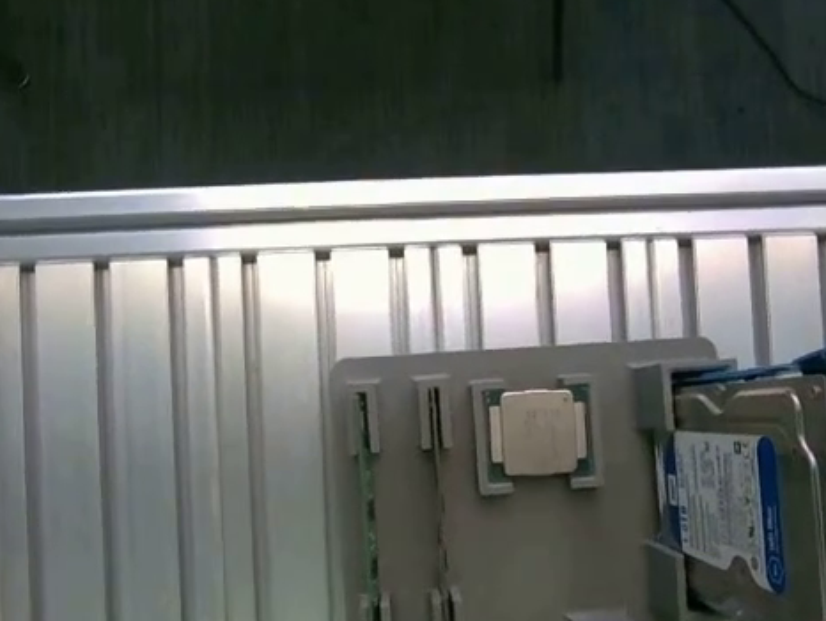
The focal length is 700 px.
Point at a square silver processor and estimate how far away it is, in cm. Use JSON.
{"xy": [536, 439], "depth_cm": 35.7}
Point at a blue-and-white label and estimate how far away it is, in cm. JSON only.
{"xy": [720, 478], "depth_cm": 29.8}
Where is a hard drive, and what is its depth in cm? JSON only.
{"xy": [787, 536], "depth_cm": 25.0}
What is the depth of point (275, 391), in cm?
37.7
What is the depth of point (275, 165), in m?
1.238
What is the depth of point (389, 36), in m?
1.265
